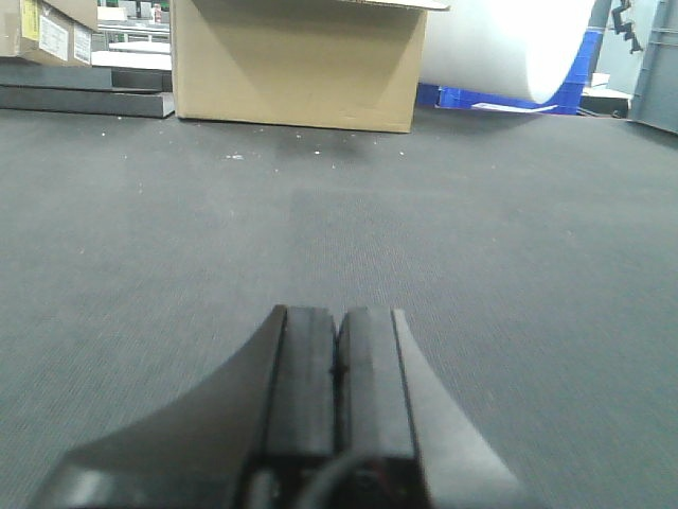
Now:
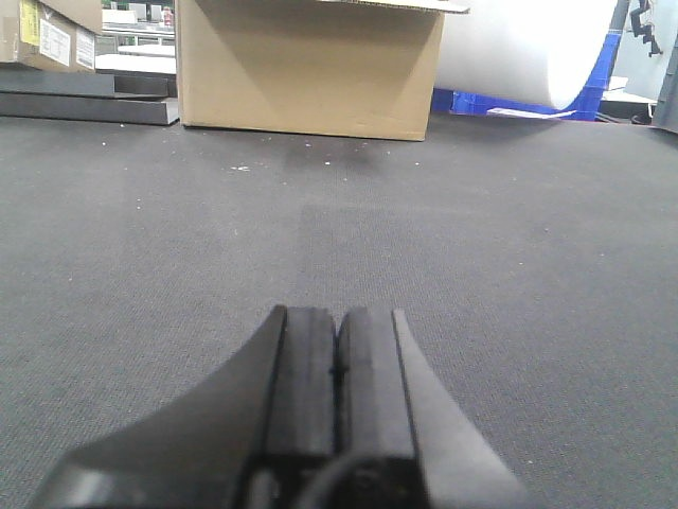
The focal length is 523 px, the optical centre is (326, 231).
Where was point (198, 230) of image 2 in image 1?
[197, 211]
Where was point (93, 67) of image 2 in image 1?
[89, 62]
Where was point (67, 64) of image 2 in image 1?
[65, 59]
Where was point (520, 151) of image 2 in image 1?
[501, 142]
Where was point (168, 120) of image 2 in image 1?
[164, 113]
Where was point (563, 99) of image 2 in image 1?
[542, 93]
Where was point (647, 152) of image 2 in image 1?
[622, 143]
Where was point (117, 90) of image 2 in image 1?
[114, 84]
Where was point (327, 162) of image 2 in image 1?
[317, 152]
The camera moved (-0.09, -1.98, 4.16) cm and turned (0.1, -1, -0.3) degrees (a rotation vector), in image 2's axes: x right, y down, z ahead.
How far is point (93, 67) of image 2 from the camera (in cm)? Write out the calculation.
In image 1: (89, 62)
Lens distortion: small
Corrected for the turn = (89, 62) rotated by (-0.1, 1, 0.3) degrees = (101, 63)
Shift in x = 101 − 93 = 8 px, too small to triangulate
Depth by eye ≈ 104.3 cm
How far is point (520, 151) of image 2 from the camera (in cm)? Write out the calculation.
In image 1: (501, 142)
Lens distortion: small
Corrected for the turn = (501, 142) rotated by (-0.1, 1, 0.3) degrees = (512, 143)
Shift in x = 512 − 520 = -8 px, too small to triangulate
Depth by eye ≈ 95.1 cm
